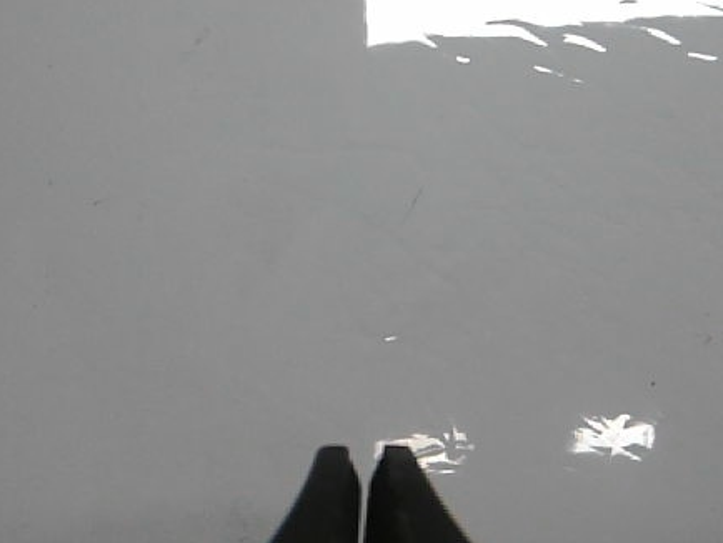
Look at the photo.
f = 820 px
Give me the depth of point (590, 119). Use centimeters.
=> Close to 30.4cm.
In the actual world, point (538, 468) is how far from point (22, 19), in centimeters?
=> Looks like 24.4cm.
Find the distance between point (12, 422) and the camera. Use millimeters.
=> 267mm from the camera.
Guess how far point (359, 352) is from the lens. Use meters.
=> 0.277m, roughly.
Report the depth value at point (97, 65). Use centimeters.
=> I'd estimate 30.1cm.
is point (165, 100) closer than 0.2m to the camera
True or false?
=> False
